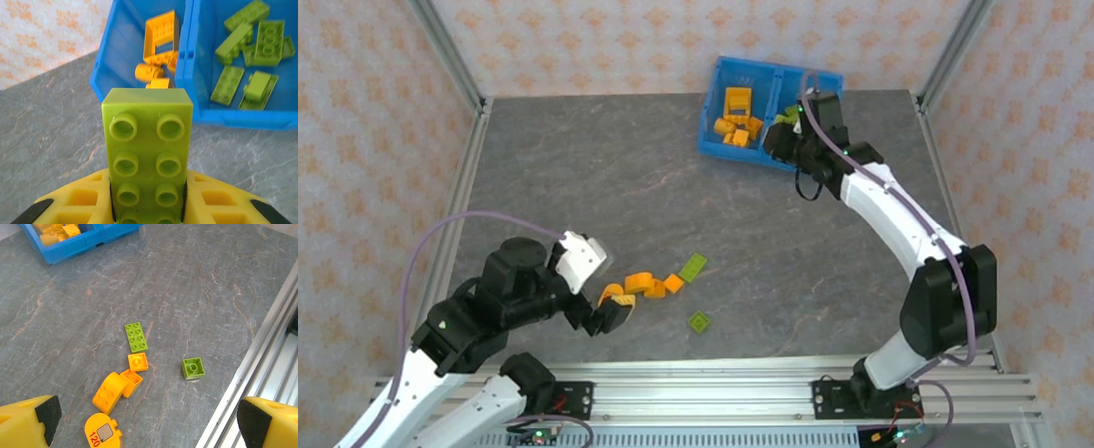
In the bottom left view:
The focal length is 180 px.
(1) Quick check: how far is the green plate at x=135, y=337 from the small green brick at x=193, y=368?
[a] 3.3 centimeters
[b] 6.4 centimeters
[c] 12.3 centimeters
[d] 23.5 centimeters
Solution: c
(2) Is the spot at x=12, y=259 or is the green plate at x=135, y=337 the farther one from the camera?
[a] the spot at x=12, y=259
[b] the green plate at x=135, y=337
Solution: a
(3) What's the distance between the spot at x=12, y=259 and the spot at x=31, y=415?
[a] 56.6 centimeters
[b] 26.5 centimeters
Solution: a
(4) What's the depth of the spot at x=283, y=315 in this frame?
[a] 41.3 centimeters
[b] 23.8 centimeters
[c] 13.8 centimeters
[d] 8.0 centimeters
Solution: a
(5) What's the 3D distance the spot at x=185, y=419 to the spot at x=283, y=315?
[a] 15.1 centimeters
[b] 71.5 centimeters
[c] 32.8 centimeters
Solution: c
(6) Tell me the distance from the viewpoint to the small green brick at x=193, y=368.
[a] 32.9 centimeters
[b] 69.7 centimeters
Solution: a
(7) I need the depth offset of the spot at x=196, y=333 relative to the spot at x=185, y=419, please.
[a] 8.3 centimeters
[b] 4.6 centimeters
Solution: a
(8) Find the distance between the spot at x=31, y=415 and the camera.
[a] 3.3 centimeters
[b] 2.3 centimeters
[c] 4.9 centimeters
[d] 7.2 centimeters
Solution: d
